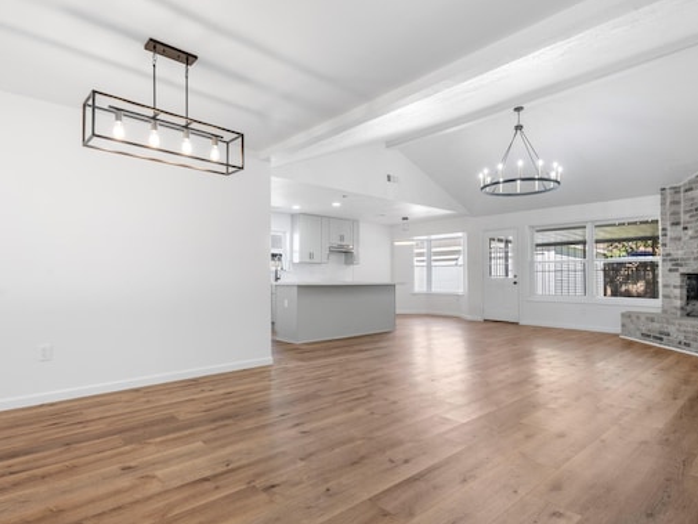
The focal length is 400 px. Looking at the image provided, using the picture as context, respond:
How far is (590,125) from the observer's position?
570 cm

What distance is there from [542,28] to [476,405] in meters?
2.65

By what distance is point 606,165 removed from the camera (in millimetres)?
6429

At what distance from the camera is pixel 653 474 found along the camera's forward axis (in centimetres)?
209

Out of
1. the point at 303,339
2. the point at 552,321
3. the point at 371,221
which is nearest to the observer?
the point at 303,339

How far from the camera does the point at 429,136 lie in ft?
21.2

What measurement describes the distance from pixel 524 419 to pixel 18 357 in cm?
395

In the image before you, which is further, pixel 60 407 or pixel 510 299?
pixel 510 299

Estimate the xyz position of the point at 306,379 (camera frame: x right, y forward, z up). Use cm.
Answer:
(-44, 400, -119)

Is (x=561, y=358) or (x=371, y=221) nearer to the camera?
(x=561, y=358)

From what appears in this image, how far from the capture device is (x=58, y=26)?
7.56 ft

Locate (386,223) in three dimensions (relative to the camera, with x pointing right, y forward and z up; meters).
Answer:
(0.96, 10.35, 1.00)

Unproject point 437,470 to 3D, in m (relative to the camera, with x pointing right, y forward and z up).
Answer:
(0.47, 2.13, -1.12)

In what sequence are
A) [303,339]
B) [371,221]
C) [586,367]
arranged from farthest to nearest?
[371,221] → [303,339] → [586,367]

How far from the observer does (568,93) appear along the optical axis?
4768mm

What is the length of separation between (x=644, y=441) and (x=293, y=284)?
14.8ft

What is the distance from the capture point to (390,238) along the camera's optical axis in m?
10.8

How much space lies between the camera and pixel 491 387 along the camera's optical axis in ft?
12.1

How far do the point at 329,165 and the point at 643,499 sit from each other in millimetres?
5395

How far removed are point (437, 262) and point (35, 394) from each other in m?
8.50

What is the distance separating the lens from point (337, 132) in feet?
12.5

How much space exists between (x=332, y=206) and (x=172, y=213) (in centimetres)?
422

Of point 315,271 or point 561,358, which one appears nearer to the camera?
point 561,358
